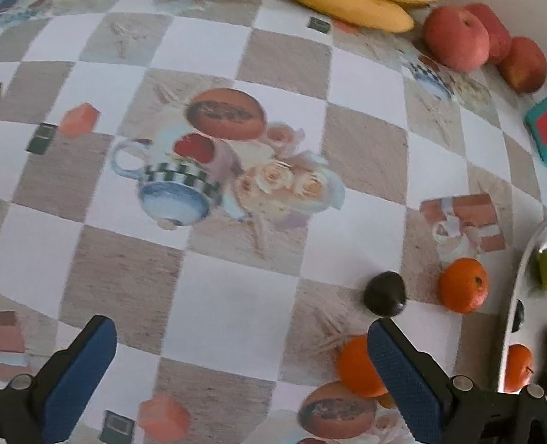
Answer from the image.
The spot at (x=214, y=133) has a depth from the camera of 182 millimetres.
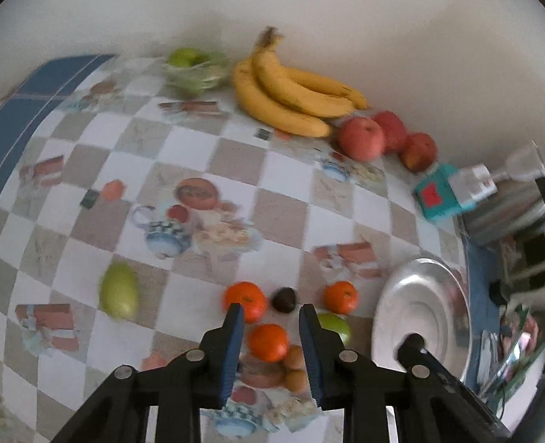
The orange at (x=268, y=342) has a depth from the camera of 199 millimetres.
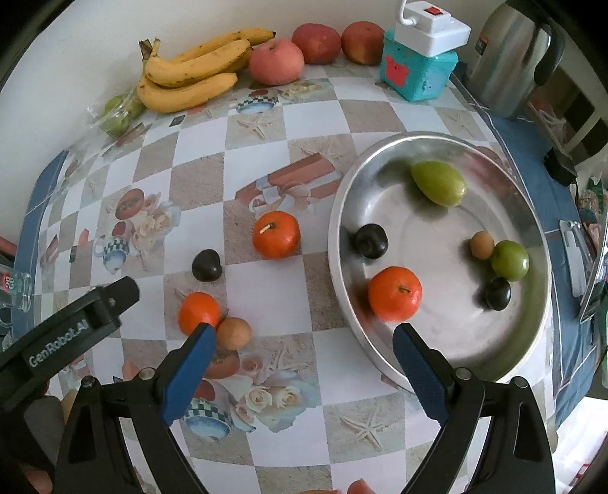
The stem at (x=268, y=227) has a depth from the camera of 159 millimetres.
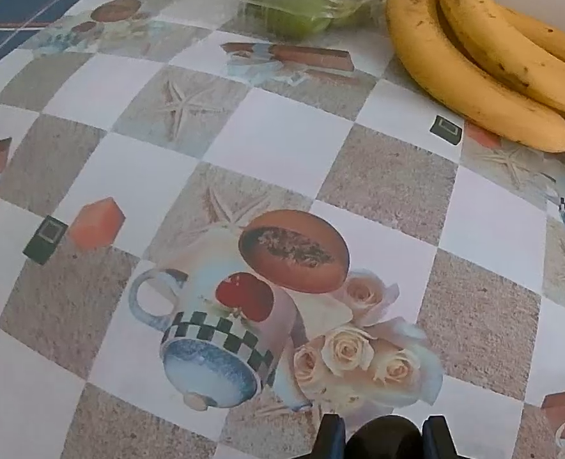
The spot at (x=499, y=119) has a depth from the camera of 223 millimetres.
